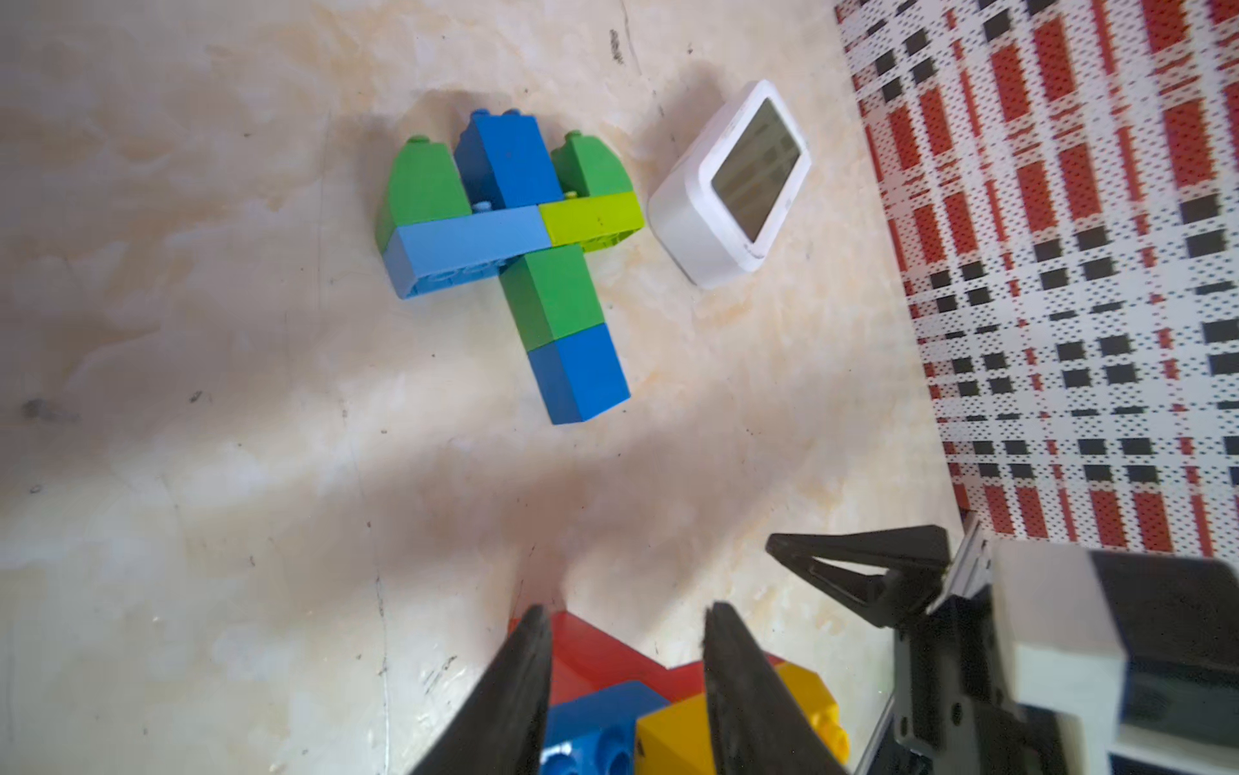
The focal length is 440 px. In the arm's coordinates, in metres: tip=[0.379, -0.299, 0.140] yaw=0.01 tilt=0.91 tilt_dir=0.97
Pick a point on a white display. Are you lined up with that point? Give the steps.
White display: at (720, 203)
Going straight down, the gripper lands at: (458, 560)
Offset right in the picture ≈ 0.121 m
Offset up in the picture ≈ 0.186 m
Picture right, in the arm's axes = (cos(yaw), sin(yaw)) = (cos(0.01), sin(0.01)) = (1.000, 0.010)
Picture up, in the arm's axes = (-sin(yaw), cos(yaw)) = (-0.010, 1.000)
Move = offset right · picture right + offset up · picture up = 0.121 · (1.000, 0.010) + 0.186 · (-0.010, 1.000) = (0.119, 0.187) m
Target = tip + move = (0.379, -0.299) + (0.119, 0.187) = (0.498, -0.112) m
Length of the move = √(0.119² + 0.187²) = 0.222 m
Lined up (within 0.02 m)? 0.222 ≥ 0.02, so no
